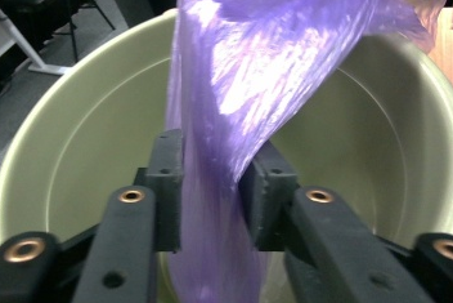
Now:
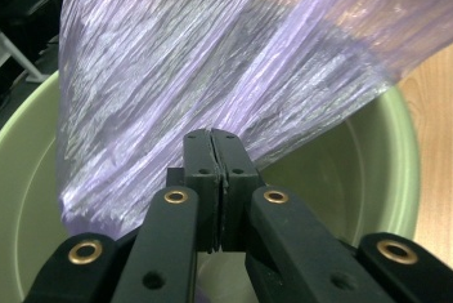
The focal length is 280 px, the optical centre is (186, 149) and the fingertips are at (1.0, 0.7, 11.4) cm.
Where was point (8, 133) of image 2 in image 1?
[41, 110]
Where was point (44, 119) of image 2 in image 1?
[77, 96]
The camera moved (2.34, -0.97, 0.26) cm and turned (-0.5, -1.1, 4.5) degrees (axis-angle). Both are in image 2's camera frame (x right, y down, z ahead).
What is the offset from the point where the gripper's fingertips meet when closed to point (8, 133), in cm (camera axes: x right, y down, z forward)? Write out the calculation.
In image 1: (41, 110)
Lens distortion: small
Corrected for the turn = (41, 110) rotated by (0.5, 1.1, -4.5) degrees = (45, 119)
Shift in x = 45 - 8 = 37 px
Pixels from centre = 45 - 186 = -141 px
Depth = (focal length × move right - pixels from centre × move ahead) / shift = (280 × 2.34 - (-141) × 0.26) / 37 = (655.2 - (-36.66)) / 37 = 691.86 / 37 = 18.7 cm
Right of the camera = (x - centre x) × depth / focal length = (8 - 186) × 18.7 / 280 = -11.9 cm
Down from the camera = (y - centre y) × depth / focal length = (133 - 149) × 18.7 / 280 = -1.1 cm
From the fingertips = (right, down, depth) - fingertips = (-11.9, -1.1, 18.7) - (1.0, 0.7, 11.4) = (-12.9, -1.8, 7.3) cm
Would closing now pinch that exact spot? no
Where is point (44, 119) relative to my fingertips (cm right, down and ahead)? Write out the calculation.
In image 1: (77, 96)
Lens distortion: small
Corrected for the turn = (77, 96) rotated by (0.5, 1.1, -4.5) degrees = (79, 102)
Shift in x = 79 - 44 = 35 px
Pixels from centre = 79 - 186 = -107 px
Depth = (focal length × move right - pixels from centre × move ahead) / shift = (280 × 2.34 - (-107) × 0.26) / 35 = (655.2 - (-27.82)) / 35 = 683.02 / 35 = 19.5 cm
Right of the camera = (x - centre x) × depth / focal length = (44 - 186) × 19.5 / 280 = -9.9 cm
Down from the camera = (y - centre y) × depth / focal length = (119 - 149) × 19.5 / 280 = -2.1 cm
From the fingertips = (right, down, depth) - fingertips = (-9.9, -2.1, 19.5) - (1.0, 0.7, 11.4) = (-10.9, -2.8, 8.1) cm
Would closing now pinch that exact spot? no
